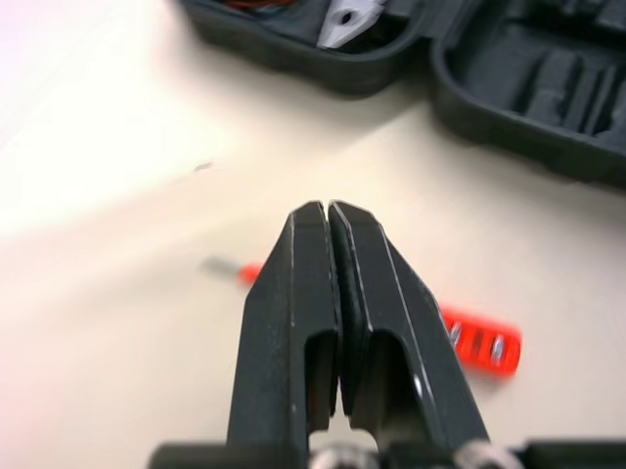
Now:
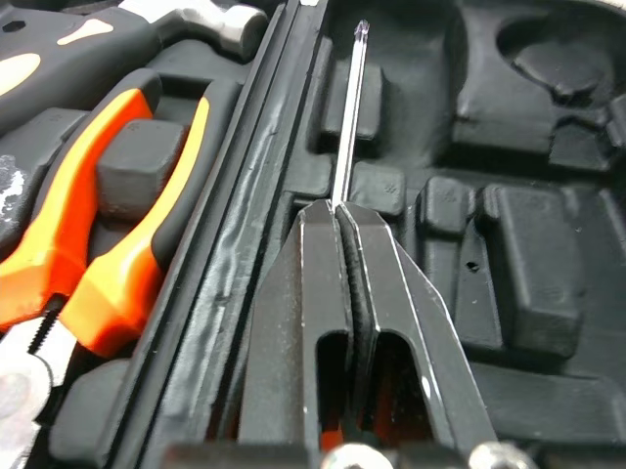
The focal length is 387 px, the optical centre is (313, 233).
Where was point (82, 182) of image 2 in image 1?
out of view
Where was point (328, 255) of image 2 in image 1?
moved
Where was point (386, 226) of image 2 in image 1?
on the gripper
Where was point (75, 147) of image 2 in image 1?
out of view
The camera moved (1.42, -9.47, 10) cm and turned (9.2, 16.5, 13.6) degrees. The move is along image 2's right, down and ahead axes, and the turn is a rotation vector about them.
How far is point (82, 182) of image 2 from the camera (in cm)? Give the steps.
In image 1: out of view, so can't triangulate
Depth ≈ 11.3 cm
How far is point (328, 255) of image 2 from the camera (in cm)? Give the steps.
In image 1: it moved, so can't triangulate
Depth ≈ 7.0 cm
